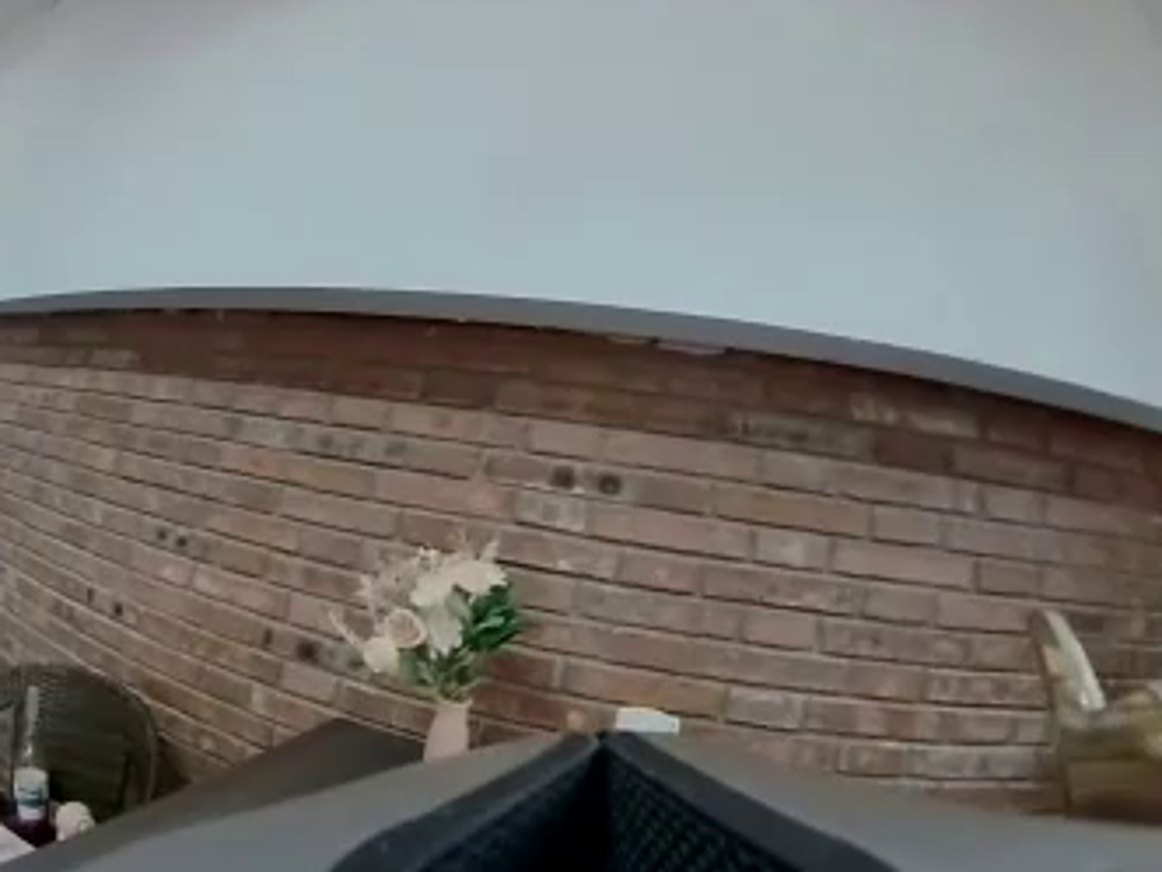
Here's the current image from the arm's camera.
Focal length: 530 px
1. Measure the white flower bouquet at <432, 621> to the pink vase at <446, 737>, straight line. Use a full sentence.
A string stretched from the white flower bouquet at <432, 621> to the pink vase at <446, 737> would measure 18.6 cm.
